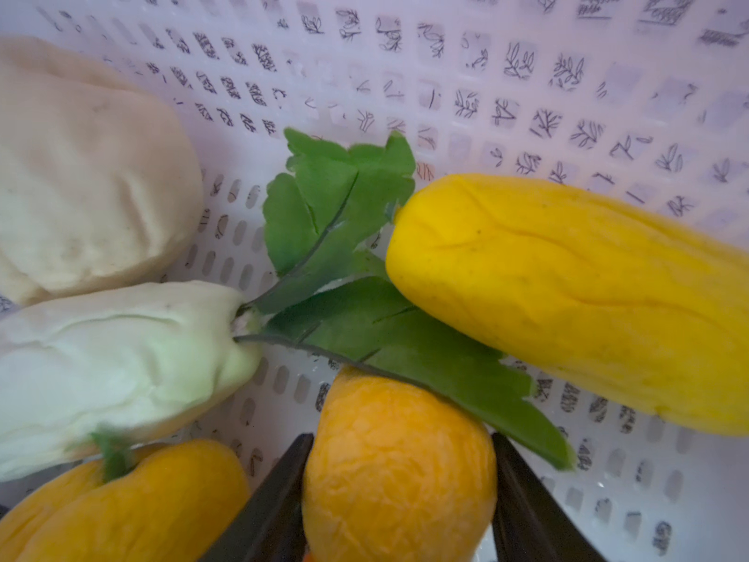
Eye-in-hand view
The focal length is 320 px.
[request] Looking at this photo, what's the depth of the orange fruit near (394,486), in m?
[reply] approx. 0.07 m
